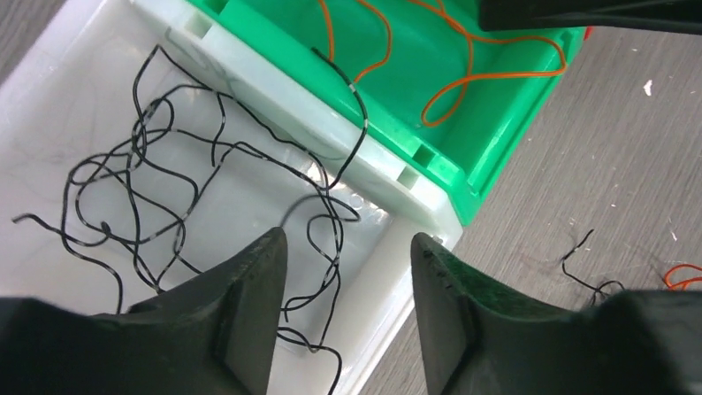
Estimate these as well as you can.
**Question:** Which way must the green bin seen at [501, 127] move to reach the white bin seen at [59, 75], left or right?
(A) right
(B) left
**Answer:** B

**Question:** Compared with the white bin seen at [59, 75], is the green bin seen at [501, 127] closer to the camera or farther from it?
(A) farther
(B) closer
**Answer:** A

